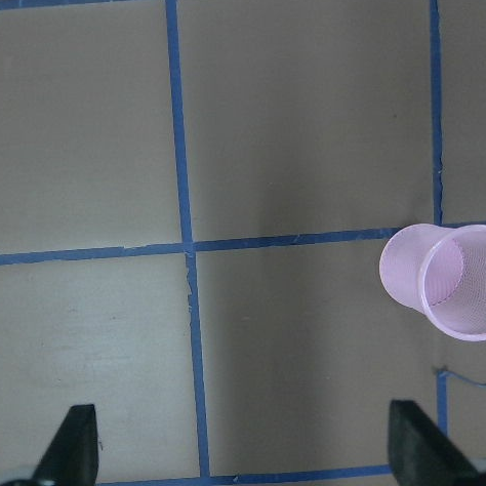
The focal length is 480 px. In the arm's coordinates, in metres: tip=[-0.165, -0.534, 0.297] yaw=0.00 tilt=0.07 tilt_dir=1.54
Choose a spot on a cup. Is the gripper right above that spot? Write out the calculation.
Cup: pixel (462, 276)
Spot straight below the gripper: (217, 287)
Gap right in the image: about 0.236 m
Gap up in the image: about 0.007 m
Image right, in the arm's axes = (cos(yaw), sin(yaw)) = (cos(0.00), sin(0.00)) = (1.000, 0.000)
Image up, in the arm's axes = (-sin(yaw), cos(yaw)) = (0.000, 1.000)
Move = gap right * image right + gap up * image up = 0.236 * (1.000, 0.000) + 0.007 * (0.000, 1.000) = (0.236, 0.007) m
New position = tip + move = (-0.165, -0.534) + (0.236, 0.007) = (0.071, -0.527) m
Distance to move = sqrt(0.236^2 + 0.007^2) = 0.236 m
Lined up (within 0.02 m)? 0.236 >= 0.02, so no
